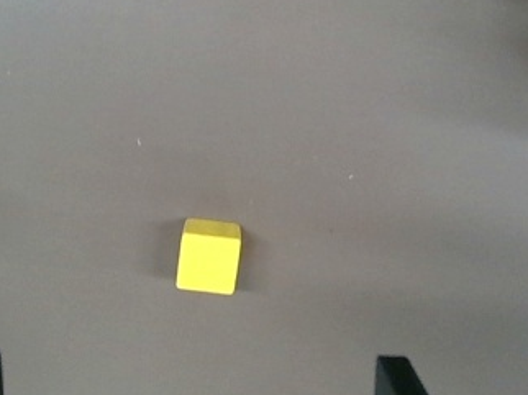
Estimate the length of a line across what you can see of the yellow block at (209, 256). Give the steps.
Actual size ≈ 4.8 cm
Edges: (181, 253), (238, 260)
Size in the image = √((238 - 181)² + (260 - 253)²) = 57 px
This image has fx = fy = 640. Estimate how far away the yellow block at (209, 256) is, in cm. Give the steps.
Distance from the camera = focal length × actual size / size in the image = 640 × 4.8 / 57 = 53.9 cm
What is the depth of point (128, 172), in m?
0.573
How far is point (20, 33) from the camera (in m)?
0.556
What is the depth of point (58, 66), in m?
0.560
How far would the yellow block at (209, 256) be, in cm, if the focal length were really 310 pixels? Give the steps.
Distance from the camera = focal length × actual size / size in the image = 310 × 4.8 / 57 = 26.1 cm
